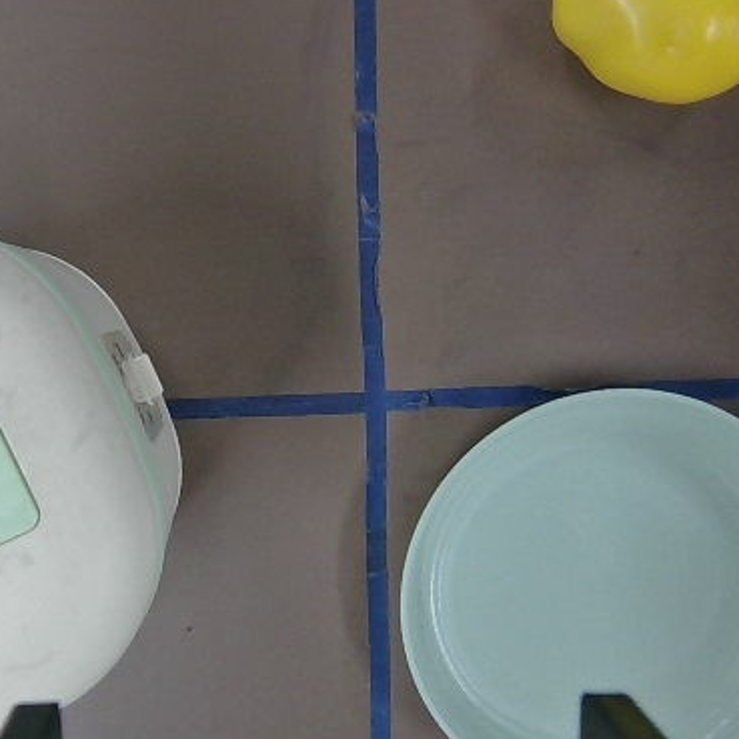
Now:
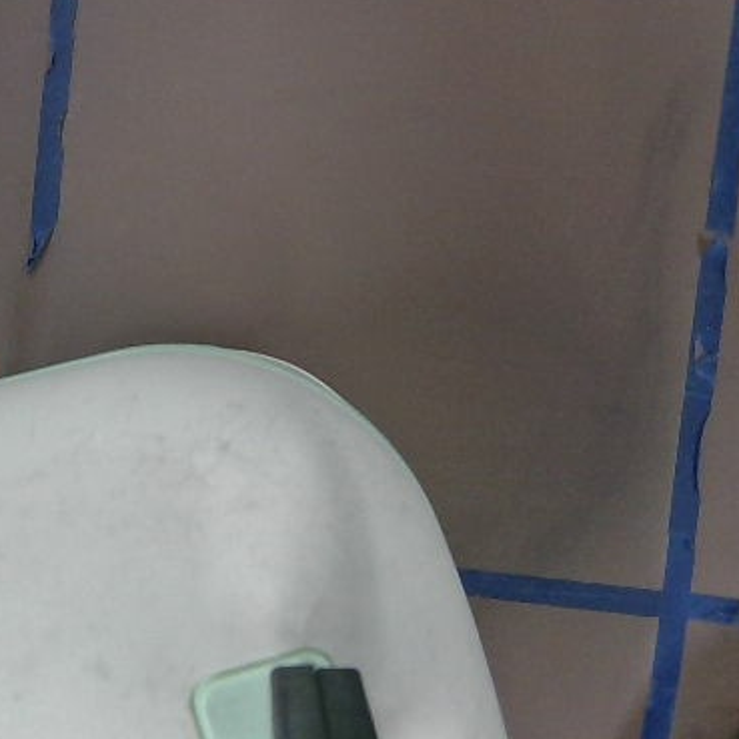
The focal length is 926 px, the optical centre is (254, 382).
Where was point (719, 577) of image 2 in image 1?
[405, 376]
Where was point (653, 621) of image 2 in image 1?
[362, 416]
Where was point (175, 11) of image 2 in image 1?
out of view
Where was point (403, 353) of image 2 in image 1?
[143, 238]
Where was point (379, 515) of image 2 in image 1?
[3, 302]
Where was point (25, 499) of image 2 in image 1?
out of view
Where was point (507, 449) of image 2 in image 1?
[233, 301]
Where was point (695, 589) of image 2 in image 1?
[389, 387]
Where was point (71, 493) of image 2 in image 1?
out of view
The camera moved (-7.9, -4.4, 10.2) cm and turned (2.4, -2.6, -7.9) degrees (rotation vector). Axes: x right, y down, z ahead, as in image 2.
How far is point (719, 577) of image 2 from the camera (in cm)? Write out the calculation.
Match in image 1: (405, 376)
Lens distortion: small
With the camera's turn undone = (405, 376) rotated by (-2.4, 2.6, 7.9) degrees = (445, 439)
Shift in x = 445 - 719 = -274 px
Pixels from centre = 445 - 254 = 191 px
Depth = (focal length · move right - pixels from centre · move ahead) / shift = (926 · (-7.9) - 191 · 10.2) / (-274) = (-7315.4 - 1948.2) / (-274) = -9263.6 / (-274) = 33.8 cm
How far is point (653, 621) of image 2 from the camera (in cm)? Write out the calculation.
Match in image 1: (362, 416)
Lens distortion: small
With the camera's turn undone = (362, 416) rotated by (-2.4, 2.6, 7.9) degrees = (397, 473)
Shift in x = 397 - 653 = -256 px
Pixels from centre = 397 - 254 = 143 px
Depth = (focal length · move right - pixels from centre · move ahead) / shift = (926 · (-7.9) - 143 · 10.2) / (-256) = (-7315.4 - 1458.6) / (-256) = -8774 / (-256) = 34.3 cm
